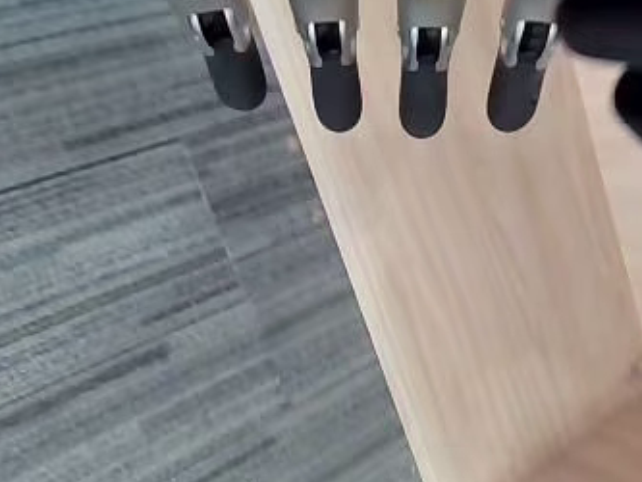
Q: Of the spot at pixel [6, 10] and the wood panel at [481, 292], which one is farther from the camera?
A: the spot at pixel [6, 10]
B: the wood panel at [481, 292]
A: B
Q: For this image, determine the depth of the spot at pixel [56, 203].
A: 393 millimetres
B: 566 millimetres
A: B
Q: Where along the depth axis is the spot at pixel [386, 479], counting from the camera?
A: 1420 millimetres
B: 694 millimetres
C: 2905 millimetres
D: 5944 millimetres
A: B
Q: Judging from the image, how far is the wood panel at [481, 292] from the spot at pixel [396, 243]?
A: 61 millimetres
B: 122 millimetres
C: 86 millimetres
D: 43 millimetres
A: B
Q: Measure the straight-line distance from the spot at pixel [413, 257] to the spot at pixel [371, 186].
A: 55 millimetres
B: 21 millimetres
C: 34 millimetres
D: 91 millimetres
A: D
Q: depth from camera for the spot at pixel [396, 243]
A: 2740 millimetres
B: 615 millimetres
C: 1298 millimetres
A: B
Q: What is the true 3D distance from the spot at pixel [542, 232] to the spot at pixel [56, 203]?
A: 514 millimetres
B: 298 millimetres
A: A
